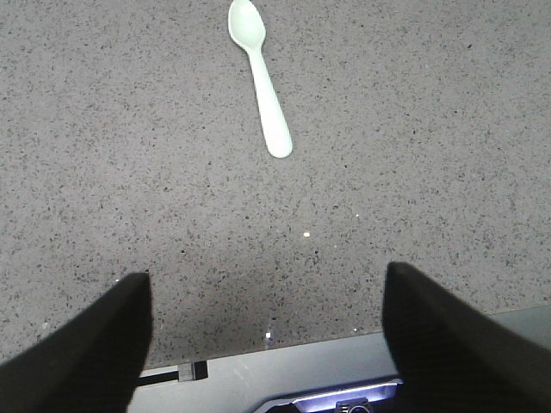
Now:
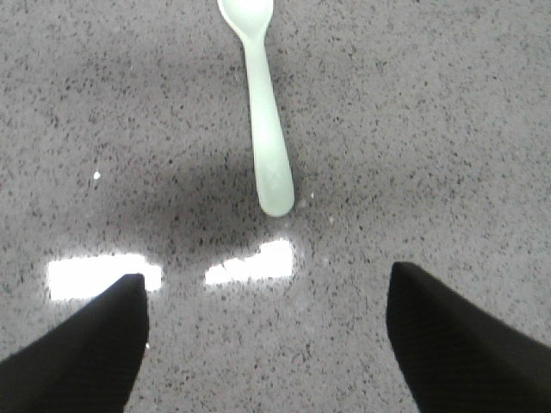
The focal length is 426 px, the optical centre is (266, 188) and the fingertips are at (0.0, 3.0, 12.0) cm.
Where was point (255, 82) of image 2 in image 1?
[258, 77]
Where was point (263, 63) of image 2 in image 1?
[262, 65]
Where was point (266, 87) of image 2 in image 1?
[266, 80]
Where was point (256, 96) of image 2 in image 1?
[259, 82]
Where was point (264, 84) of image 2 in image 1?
[264, 78]
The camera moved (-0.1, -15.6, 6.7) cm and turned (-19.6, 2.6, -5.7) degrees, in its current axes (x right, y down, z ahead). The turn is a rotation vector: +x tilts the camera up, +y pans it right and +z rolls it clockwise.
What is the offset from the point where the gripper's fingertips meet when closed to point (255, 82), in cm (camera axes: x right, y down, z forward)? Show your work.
Match in image 1: (258, 77)
Lens distortion: small
With the camera's turn undone = (258, 77) rotated by (19.6, -2.6, 5.7) degrees = (257, -103)
Parallax in y = -103 - 82 = -185 px
Pixels from centre = -103 - 188 = -291 px
Depth = (focal length · move down - pixels from centre · move ahead) / parallax = (426 · (-15.6) - (-291) · 6.7) / (-185) = (-6645.6 - (-1949.7)) / (-185) = -4695.9 / (-185) = 25.4 cm
Right of the camera = (x - centre x) · depth / focal length = (255 - 266) · 25.4 / 426 = -0.7 cm
Down from the camera = (y - centre y) · depth / focal length = (82 - 188) · 25.4 / 426 = -6.3 cm
From the fingertips = (right, down, depth) - fingertips = (-0.7, -6.3, 25.4) - (0.0, 3.0, 12.0) = (-0.7, -9.3, 13.4) cm
Would closing now pinch that exact spot? no
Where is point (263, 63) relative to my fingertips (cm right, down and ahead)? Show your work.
Match in image 1: (262, 65)
Lens distortion: small
With the camera's turn undone = (262, 65) rotated by (19.6, -2.6, 5.7) degrees = (263, -119)
Parallax in y = -119 - 63 = -182 px
Pixels from centre = -119 - 188 = -307 px
Depth = (focal length · move down - pixels from centre · move ahead) / parallax = (426 · (-15.6) - (-307) · 6.7) / (-182) = (-6645.6 - (-2056.9)) / (-182) = -4588.7 / (-182) = 25.2 cm
Right of the camera = (x - centre x) · depth / focal length = (263 - 266) · 25.2 / 426 = -0.2 cm
Down from the camera = (y - centre y) · depth / focal length = (63 - 188) · 25.2 / 426 = -7.4 cm
From the fingertips = (right, down, depth) - fingertips = (-0.2, -7.4, 25.2) - (0.0, 3.0, 12.0) = (-0.2, -10.4, 13.2) cm
Would closing now pinch that exact spot? no
